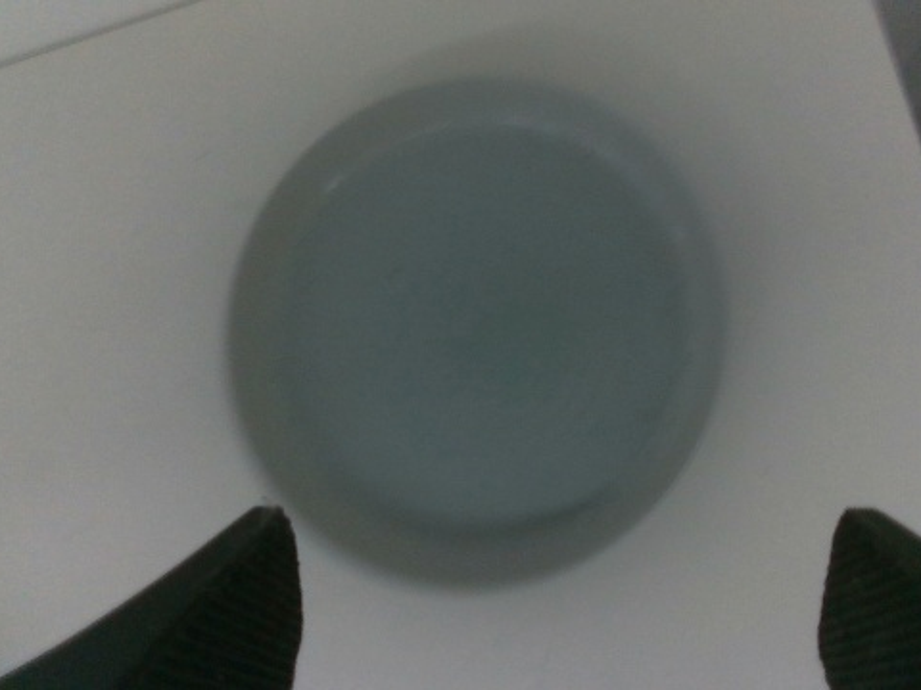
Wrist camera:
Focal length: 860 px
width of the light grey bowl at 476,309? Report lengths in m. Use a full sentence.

From the image, the width of the light grey bowl at 476,309 is estimated at 0.180 m.

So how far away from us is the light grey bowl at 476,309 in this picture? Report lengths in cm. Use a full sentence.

Relative to the camera, the light grey bowl at 476,309 sits at a depth of 32.6 cm.

